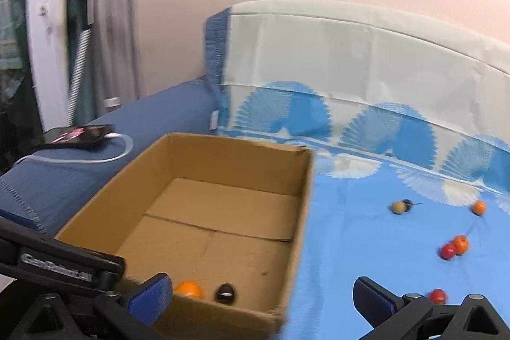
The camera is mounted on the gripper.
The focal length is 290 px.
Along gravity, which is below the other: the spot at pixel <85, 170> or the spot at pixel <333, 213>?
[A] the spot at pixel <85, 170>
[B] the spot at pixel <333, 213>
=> B
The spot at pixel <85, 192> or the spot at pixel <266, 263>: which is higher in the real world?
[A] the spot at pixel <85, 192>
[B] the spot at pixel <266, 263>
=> A
